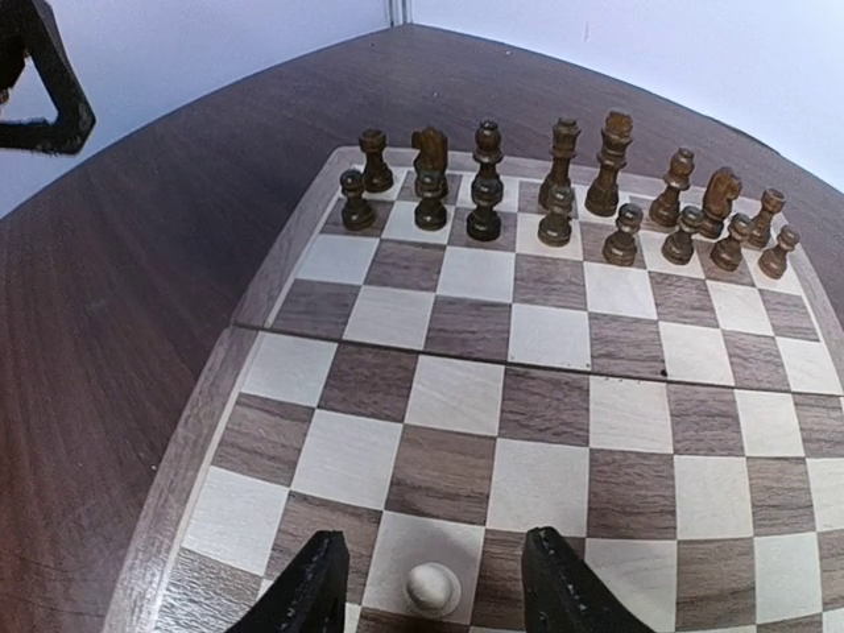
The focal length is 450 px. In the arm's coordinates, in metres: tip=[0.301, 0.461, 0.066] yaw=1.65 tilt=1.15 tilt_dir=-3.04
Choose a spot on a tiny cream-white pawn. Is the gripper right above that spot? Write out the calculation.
Tiny cream-white pawn: at (431, 590)
Where the gripper would land: (439, 570)
Gap right in the picture ≈ -0.001 m
Gap up in the picture ≈ -0.006 m
Picture right, in the arm's axes = (cos(yaw), sin(yaw)) = (cos(1.65), sin(1.65)) = (-0.079, 0.997)
Picture up, in the arm's axes = (-sin(yaw), cos(yaw)) = (-0.997, -0.079)
Move = gap right * picture right + gap up * picture up = -0.001 * (-0.079, 0.997) + (-0.006) * (-0.997, -0.079) = (0.006, -0.001) m
Goal = tip + move = (0.301, 0.461) + (0.006, -0.001) = (0.307, 0.460) m
Length of the move = sqrt(0.006^2 + (-0.001)^2) = 0.006 m
Lined up (within 0.02 m)? 0.006 < 0.02, so yes
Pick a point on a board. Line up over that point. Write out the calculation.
Board: at (443, 394)
Where the gripper would land: (439, 570)
Gap right in the picture ≈ 0.003 m
Gap up in the picture ≈ 0.059 m
Picture right, in the arm's axes = (cos(yaw), sin(yaw)) = (cos(1.65), sin(1.65)) = (-0.079, 0.997)
Picture up, in the arm's axes = (-sin(yaw), cos(yaw)) = (-0.997, -0.079)
Move = gap right * picture right + gap up * picture up = 0.003 * (-0.079, 0.997) + 0.059 * (-0.997, -0.079) = (-0.059, -0.002) m
Goal = tip + move = (0.301, 0.461) + (-0.059, -0.002) = (0.242, 0.459) m
Length of the move = sqrt((-0.059)^2 + (-0.002)^2) = 0.059 m
Lined up to begin with (within 0.02 m)? 0.059 >= 0.02, so no
